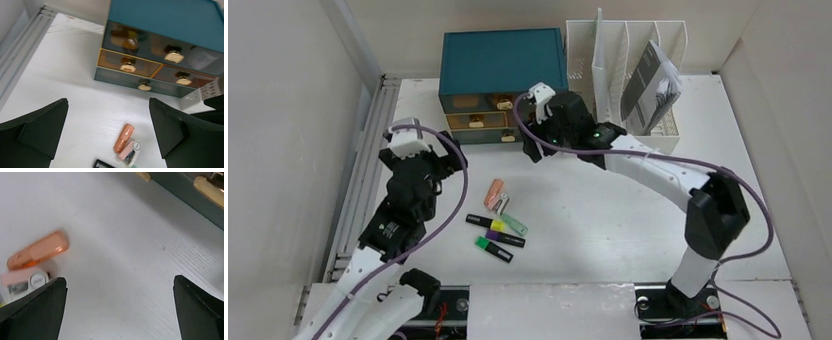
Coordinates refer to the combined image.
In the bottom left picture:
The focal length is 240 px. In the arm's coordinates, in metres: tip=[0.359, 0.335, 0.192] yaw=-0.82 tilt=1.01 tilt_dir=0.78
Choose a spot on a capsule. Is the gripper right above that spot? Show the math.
Capsule: at (38, 251)
Going straight down, the gripper lands at: (132, 281)
Gap right in the picture ≈ -0.119 m
Gap up in the picture ≈ 0.040 m
Picture right, in the arm's axes = (cos(yaw), sin(yaw)) = (cos(-0.82), sin(-0.82)) = (0.682, -0.731)
Picture up, in the arm's axes = (-sin(yaw), cos(yaw)) = (0.731, 0.682)
Move = gap right × picture right + gap up × picture up = -0.119 × (0.682, -0.731) + 0.040 × (0.731, 0.682) = (-0.052, 0.114) m
Target = tip + move = (0.359, 0.335) + (-0.052, 0.114) = (0.307, 0.449) m
Length of the move = √((-0.052)² + 0.114²) = 0.125 m
Lined up (within 0.02 m)? 0.125 ≥ 0.02, so no
